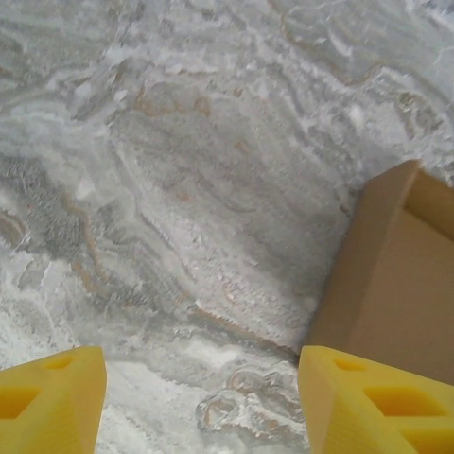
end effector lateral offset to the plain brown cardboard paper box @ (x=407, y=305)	160 mm to the right
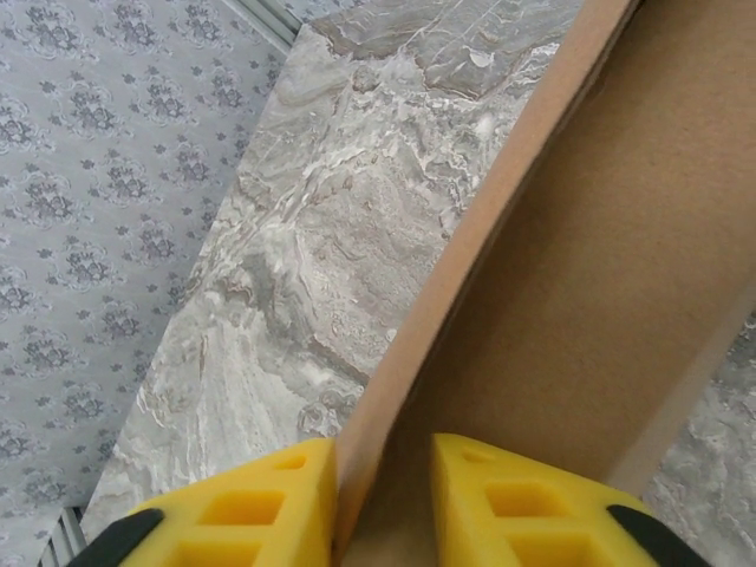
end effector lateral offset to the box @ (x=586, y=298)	39 mm to the right
